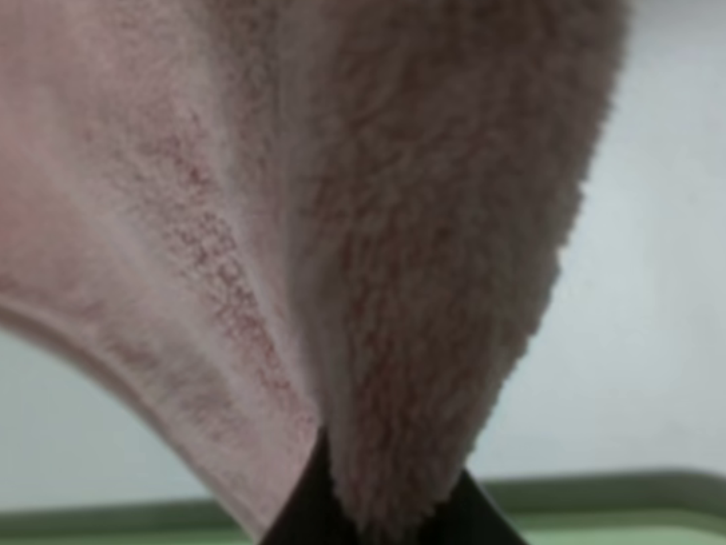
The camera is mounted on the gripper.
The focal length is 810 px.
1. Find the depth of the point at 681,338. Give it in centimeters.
20.5
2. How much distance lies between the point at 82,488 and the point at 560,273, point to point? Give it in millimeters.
196
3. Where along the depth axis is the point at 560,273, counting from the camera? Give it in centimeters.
20.2
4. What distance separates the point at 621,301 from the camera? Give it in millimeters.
204
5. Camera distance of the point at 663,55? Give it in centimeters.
17.7
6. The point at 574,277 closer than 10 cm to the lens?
nope
